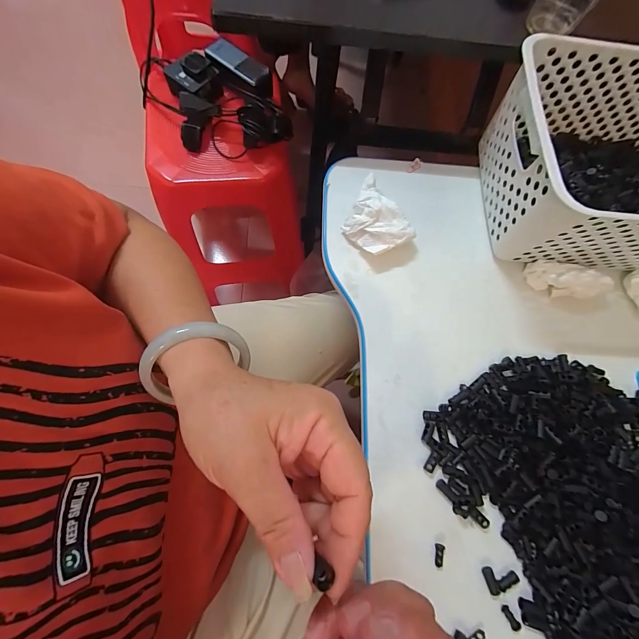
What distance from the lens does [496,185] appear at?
0.346 meters

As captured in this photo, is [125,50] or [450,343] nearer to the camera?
[450,343]

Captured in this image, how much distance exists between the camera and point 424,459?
0.957 feet

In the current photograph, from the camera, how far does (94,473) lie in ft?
0.638

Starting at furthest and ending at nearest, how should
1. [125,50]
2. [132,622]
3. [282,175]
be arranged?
[125,50]
[282,175]
[132,622]

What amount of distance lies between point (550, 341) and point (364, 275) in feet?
0.696

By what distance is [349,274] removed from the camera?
33.9cm

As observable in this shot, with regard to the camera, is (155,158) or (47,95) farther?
(47,95)

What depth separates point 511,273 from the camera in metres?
0.360

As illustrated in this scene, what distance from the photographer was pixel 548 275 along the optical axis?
0.343 metres

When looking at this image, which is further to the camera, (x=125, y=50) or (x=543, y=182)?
(x=125, y=50)

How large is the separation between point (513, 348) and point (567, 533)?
16.7cm

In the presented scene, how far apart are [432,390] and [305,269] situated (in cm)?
57.6

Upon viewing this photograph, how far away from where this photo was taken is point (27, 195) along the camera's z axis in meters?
0.208

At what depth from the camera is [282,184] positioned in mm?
592

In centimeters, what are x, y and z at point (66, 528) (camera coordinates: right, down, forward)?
(-14.7, 12.1, 18.2)

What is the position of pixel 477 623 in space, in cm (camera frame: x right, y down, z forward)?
(13.0, 25.1, 25.9)

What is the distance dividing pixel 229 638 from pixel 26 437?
0.317 m

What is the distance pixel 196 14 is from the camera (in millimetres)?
776

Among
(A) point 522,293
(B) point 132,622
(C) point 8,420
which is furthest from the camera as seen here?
(A) point 522,293

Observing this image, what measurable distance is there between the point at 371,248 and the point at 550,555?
0.318 m

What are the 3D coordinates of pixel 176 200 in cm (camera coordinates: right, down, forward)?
(-27.8, -23.2, 61.2)

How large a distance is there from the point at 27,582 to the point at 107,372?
112mm
